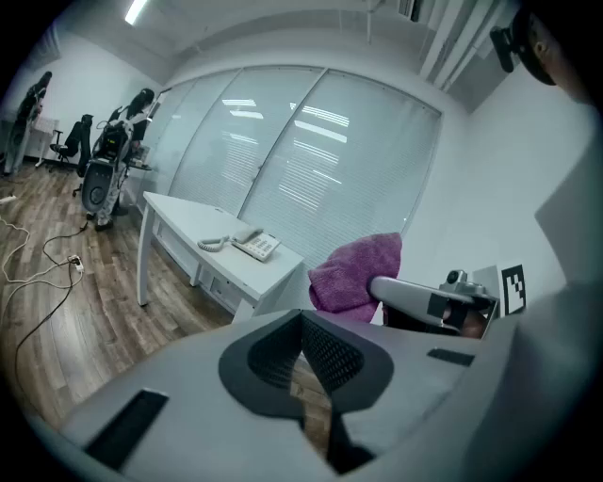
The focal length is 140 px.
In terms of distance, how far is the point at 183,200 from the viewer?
2.325 feet

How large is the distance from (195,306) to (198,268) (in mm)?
343

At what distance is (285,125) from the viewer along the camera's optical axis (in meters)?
0.926

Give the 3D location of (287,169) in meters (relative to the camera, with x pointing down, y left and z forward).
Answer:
(-0.502, 0.099, 0.950)

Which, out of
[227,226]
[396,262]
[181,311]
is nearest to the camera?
[396,262]

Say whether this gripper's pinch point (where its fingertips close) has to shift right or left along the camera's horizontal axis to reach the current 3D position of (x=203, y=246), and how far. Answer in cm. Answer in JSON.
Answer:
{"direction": "left", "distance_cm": 31.0}

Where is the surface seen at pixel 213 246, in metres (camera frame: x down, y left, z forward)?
(0.021, 0.301, 0.439)

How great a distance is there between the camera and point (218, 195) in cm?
107.7

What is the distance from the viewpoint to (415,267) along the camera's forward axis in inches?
28.51

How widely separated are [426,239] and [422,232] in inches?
1.95

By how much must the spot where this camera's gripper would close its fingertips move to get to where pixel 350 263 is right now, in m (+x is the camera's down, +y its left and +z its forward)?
(-0.029, -0.043, 0.036)

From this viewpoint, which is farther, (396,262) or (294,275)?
(294,275)

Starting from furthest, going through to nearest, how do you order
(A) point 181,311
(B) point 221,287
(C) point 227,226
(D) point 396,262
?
(B) point 221,287 > (A) point 181,311 > (C) point 227,226 > (D) point 396,262

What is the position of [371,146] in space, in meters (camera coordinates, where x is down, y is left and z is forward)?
(-0.637, -0.474, 0.804)

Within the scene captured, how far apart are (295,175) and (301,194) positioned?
0.480 ft

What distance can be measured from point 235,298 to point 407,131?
1.883 metres

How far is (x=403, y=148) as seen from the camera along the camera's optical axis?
74.8 cm

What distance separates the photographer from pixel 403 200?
77.8cm

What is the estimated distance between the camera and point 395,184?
78.6cm

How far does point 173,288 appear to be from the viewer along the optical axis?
0.954 meters

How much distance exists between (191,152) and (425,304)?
1.953 meters

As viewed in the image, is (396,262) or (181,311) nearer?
(396,262)

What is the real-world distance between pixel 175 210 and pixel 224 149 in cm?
87.3

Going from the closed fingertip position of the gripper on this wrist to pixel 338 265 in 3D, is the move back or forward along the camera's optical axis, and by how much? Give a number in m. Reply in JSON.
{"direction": "forward", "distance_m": 0.039}

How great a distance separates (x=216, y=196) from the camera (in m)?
1.082

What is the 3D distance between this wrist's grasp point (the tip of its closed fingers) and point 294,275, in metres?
0.880
